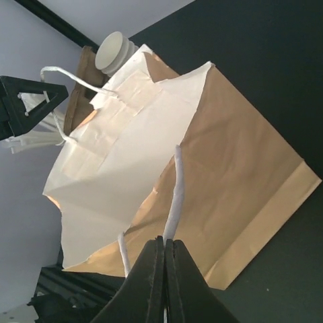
The distance from the camera to the pale round disc at 112,52 is 0.535 meters.
Of the surface at 289,194 and the surface at 77,312, the shallower in depth is the surface at 289,194.
The distance separating the pale round disc at 112,52 and the surface at 289,194 is roughly 0.422 meters.
